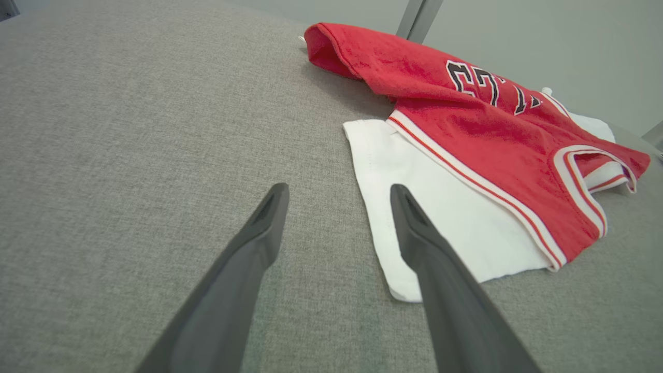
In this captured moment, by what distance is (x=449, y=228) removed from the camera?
167 mm

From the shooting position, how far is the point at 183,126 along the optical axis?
166mm

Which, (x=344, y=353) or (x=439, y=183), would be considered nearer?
(x=344, y=353)

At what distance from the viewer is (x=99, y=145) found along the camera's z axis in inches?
5.60

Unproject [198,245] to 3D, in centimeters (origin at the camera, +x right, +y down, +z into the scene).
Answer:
(-6.8, 3.5, 12.5)

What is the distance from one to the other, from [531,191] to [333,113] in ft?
0.578

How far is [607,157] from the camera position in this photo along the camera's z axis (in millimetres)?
241

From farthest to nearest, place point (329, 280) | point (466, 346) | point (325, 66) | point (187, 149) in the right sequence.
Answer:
point (325, 66) > point (187, 149) > point (329, 280) > point (466, 346)

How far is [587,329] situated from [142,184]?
286 mm

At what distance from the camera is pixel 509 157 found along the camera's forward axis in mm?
222

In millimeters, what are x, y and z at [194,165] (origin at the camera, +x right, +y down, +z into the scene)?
(-84, -7, 151)

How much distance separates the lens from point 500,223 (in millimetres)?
180

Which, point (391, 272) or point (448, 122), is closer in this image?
point (391, 272)

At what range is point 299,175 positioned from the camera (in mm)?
166

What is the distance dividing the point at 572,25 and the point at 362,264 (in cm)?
87.2

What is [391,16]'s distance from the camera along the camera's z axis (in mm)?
608

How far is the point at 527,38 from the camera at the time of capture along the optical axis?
63.5 cm

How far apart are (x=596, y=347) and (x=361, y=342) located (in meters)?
0.157

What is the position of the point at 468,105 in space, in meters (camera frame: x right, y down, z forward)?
(0.120, -0.063, 0.223)

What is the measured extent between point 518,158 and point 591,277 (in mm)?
105

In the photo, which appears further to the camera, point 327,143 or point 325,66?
point 325,66

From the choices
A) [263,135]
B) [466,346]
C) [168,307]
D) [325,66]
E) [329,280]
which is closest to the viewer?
[466,346]

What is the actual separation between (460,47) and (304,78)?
0.608m
